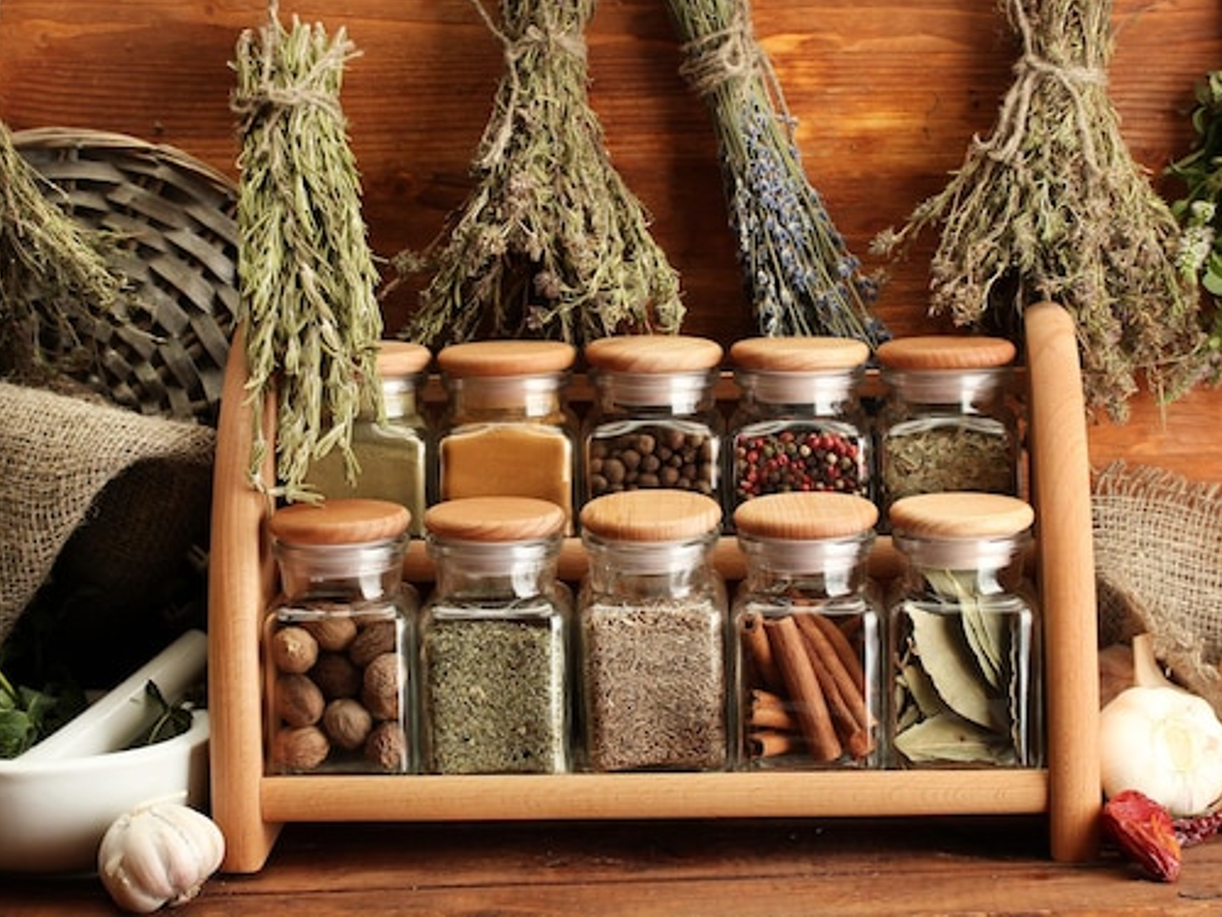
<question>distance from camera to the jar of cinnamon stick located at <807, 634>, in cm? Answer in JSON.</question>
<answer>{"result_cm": 91.1}</answer>
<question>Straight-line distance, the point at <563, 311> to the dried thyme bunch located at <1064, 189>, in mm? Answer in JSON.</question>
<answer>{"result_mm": 188}</answer>
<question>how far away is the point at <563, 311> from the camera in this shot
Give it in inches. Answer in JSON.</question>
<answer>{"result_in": 38.4}</answer>
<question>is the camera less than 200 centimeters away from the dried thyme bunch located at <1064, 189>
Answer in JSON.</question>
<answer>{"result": true}</answer>
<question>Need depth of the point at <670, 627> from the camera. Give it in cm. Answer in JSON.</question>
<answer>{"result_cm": 90.4}</answer>
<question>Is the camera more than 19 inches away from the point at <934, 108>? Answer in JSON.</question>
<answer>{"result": true}</answer>
